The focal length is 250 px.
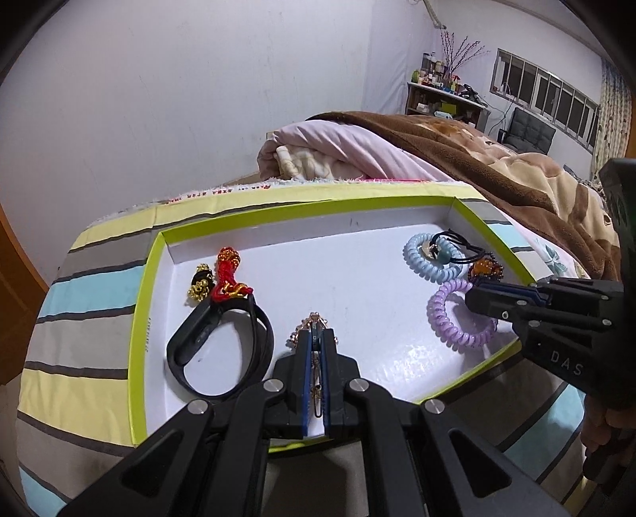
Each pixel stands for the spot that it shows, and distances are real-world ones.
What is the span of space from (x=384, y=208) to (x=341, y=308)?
0.105 meters

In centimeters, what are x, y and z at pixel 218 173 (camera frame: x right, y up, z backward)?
(-47.5, 49.0, -107.0)

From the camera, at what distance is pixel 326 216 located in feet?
0.641

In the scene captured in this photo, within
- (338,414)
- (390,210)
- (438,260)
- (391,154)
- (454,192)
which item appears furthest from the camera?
(391,154)

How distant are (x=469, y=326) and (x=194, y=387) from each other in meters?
0.183

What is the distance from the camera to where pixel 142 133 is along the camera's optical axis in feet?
2.240

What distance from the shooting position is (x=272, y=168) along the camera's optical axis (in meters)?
0.567

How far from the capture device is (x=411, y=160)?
0.406 m

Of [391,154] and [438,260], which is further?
[391,154]

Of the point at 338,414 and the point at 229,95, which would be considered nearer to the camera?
the point at 338,414

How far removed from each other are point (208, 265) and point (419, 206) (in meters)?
0.197

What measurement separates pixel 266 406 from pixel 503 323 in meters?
0.182

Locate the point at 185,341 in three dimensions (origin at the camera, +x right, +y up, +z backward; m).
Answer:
(-0.070, -0.037, -0.116)

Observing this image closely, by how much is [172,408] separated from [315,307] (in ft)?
0.358

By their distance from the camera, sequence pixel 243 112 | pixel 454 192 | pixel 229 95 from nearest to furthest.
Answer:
pixel 454 192 → pixel 229 95 → pixel 243 112

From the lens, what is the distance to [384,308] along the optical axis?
0.159 m

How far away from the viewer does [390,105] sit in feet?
5.345

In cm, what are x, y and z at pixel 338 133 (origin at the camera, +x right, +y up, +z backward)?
(4.9, 29.1, -45.0)

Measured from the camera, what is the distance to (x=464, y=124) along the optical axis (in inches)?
43.76

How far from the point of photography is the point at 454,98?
147.4 centimetres

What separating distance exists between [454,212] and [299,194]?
16.7 cm

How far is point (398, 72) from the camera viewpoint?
1.423 m

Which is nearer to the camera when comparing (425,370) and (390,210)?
(425,370)
